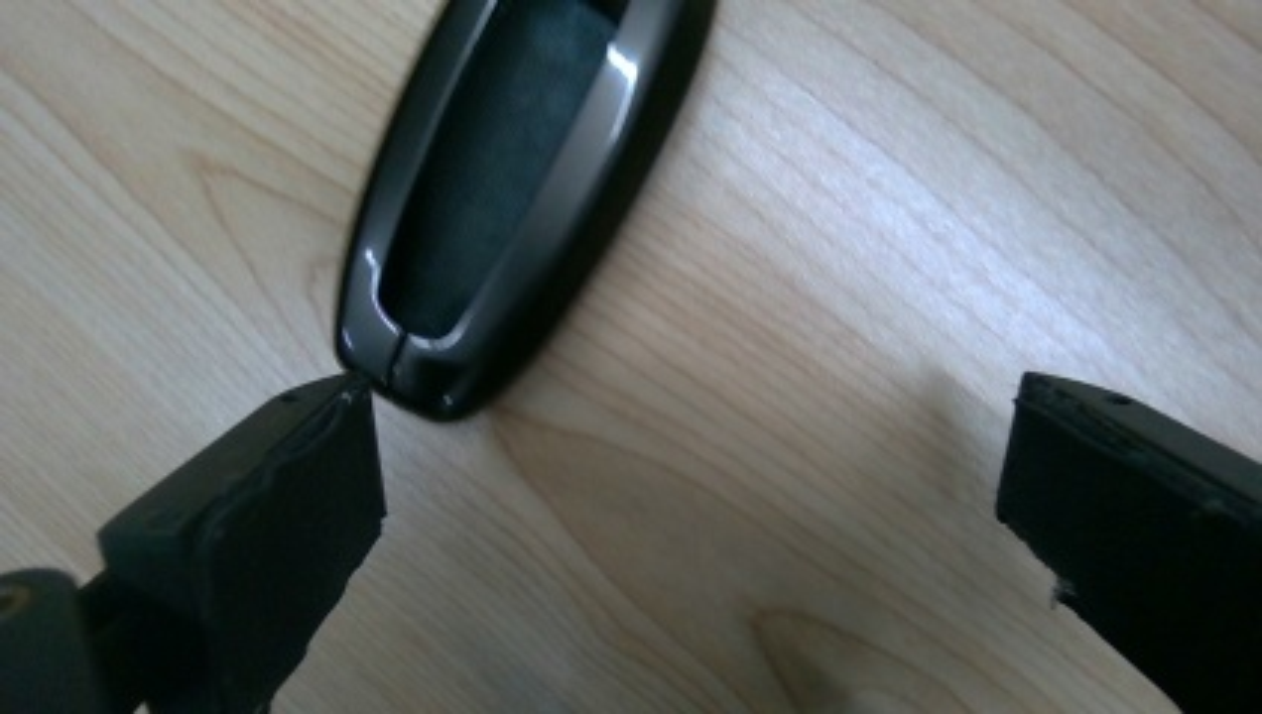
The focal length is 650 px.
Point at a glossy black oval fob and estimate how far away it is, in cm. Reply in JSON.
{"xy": [546, 90], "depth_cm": 9.6}
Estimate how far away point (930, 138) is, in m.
0.10
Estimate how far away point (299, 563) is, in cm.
6.8
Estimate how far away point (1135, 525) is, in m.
0.07
